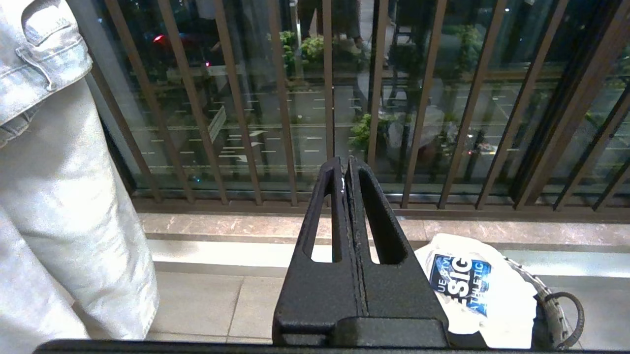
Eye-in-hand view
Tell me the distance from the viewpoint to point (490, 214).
107.2 centimeters or so.

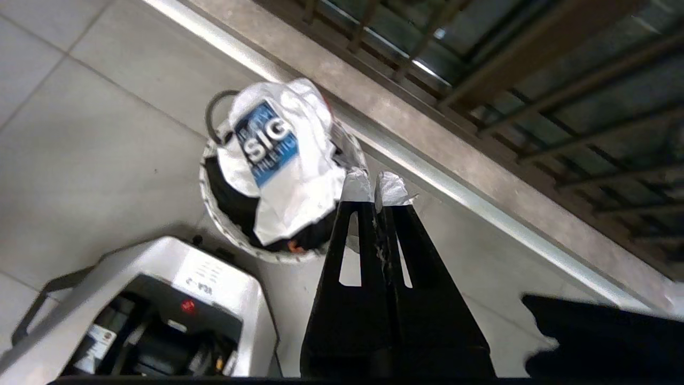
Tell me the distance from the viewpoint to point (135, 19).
101.0 centimeters or so.

